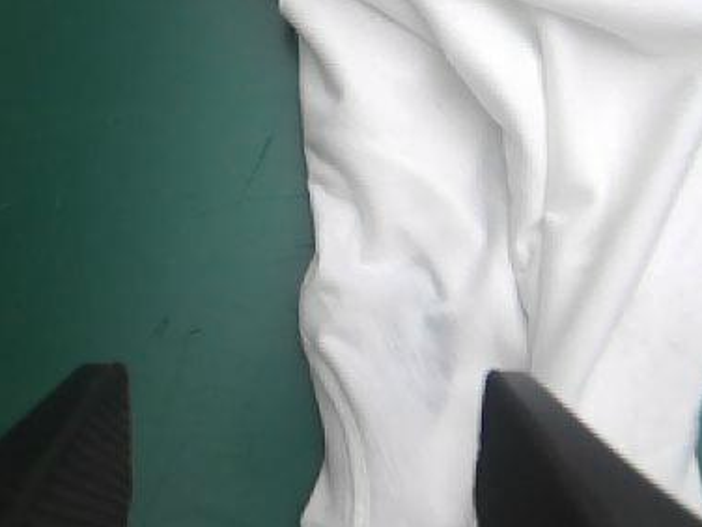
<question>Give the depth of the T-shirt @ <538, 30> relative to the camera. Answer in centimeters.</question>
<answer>36.7 cm</answer>
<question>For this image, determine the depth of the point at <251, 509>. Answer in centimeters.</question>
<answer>36.4 cm</answer>
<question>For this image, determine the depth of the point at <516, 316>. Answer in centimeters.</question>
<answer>37.1 cm</answer>
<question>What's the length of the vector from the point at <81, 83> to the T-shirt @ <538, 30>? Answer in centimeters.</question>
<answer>19.3 cm</answer>
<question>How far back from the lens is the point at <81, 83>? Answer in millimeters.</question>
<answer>388 mm</answer>
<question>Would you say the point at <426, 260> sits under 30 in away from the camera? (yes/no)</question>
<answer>Yes</answer>
